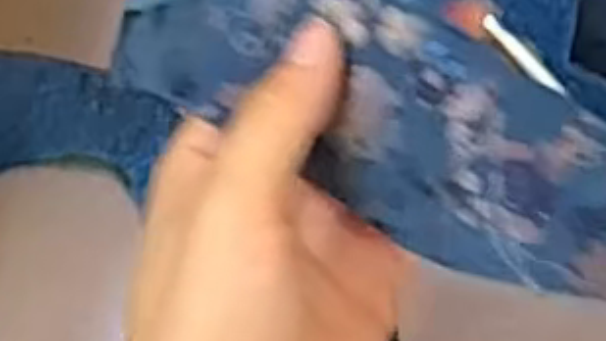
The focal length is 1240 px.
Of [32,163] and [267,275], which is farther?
[32,163]

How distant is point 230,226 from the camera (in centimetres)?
28.7

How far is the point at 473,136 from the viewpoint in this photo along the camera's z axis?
294mm

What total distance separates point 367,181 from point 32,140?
0.178 m

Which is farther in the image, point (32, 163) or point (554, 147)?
point (32, 163)

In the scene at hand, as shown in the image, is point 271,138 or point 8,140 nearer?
point 271,138

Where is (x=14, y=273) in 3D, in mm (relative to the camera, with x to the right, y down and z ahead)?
(-101, 36, 445)

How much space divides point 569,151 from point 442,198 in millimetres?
32

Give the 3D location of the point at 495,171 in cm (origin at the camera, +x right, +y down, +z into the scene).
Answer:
(4.5, 0.0, 29.0)

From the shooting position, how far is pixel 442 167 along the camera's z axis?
0.298 metres

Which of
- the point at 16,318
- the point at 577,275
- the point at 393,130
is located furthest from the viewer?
the point at 16,318

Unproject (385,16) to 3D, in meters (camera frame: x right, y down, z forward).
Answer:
(0.021, -0.039, 0.313)

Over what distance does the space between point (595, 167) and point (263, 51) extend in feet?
0.298

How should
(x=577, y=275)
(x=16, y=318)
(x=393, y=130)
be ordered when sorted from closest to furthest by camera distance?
(x=577, y=275)
(x=393, y=130)
(x=16, y=318)

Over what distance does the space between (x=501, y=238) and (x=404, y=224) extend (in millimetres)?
28

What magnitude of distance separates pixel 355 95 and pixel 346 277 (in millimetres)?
49

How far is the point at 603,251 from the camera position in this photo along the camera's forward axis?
27.9 cm

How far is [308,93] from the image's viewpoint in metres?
0.305

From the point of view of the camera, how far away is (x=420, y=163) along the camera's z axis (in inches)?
11.91

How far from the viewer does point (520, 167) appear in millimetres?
288

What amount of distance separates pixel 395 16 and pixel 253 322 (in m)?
0.086

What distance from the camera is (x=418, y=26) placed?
30.9 cm

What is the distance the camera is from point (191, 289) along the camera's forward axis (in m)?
0.286
